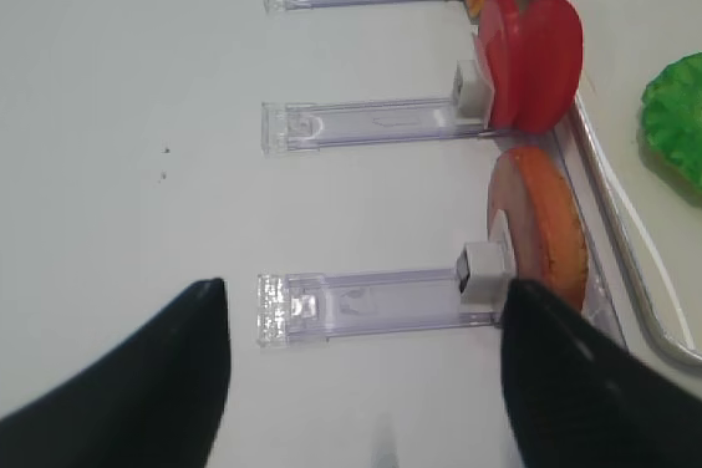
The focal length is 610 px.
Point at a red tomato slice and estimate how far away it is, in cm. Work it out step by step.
Pixel: (552, 30)
Edges: (524, 63), (581, 67)
Apparent size = √((581 − 524)² + (67 − 63)²) = 57 px
Physical size ≈ 3.1 cm
Depth = focal length × physical size / apparent size = 610 × 3.1 / 57 = 33.2 cm
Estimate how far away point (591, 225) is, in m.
0.359
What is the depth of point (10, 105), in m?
0.422
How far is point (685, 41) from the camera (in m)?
0.440
